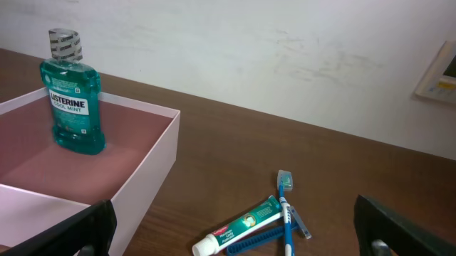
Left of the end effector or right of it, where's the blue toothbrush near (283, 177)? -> Right!
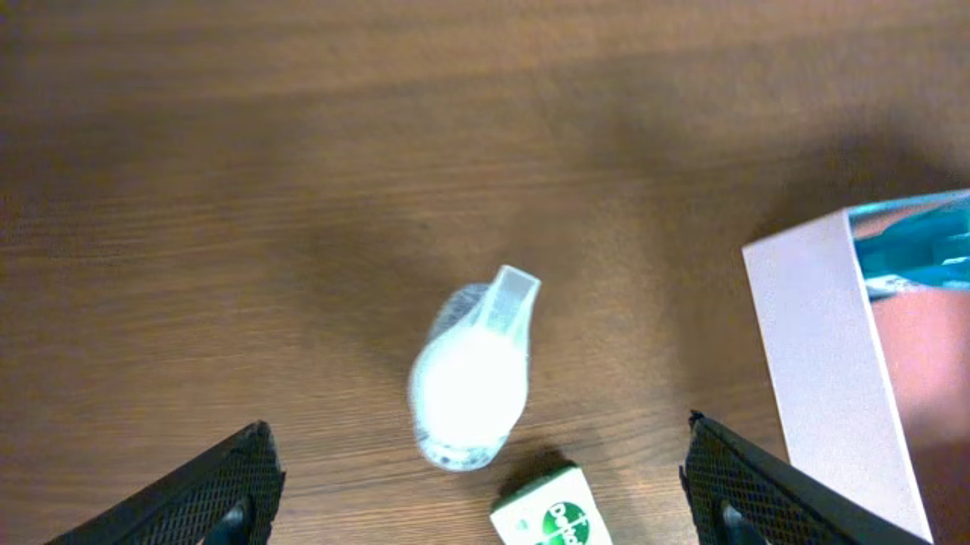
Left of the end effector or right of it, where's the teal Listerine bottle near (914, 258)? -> Right!
